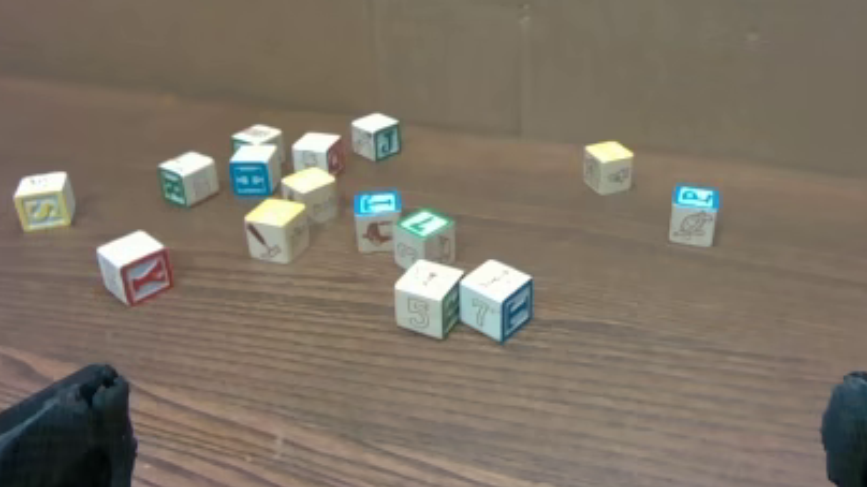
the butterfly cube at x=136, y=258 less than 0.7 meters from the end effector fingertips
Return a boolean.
True

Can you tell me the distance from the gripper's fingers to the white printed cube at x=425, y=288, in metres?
0.303

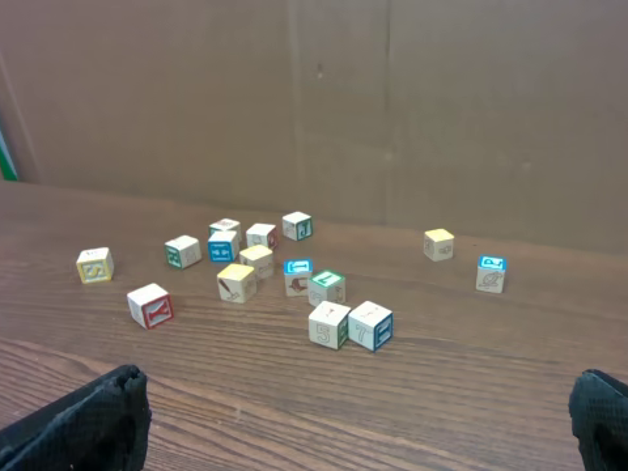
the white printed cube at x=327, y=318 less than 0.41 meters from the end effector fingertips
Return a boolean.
True

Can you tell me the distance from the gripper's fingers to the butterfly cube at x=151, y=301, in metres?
0.388

